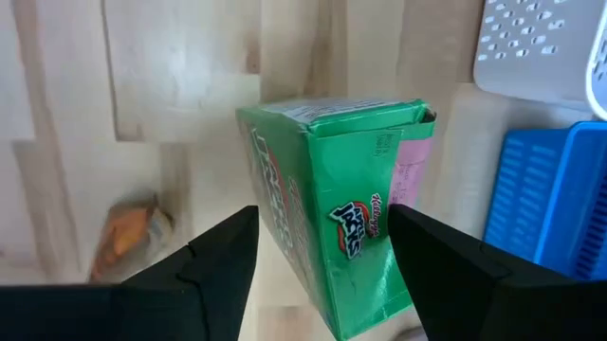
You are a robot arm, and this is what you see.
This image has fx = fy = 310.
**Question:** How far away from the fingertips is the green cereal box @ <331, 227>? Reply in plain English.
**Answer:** About 17 millimetres.

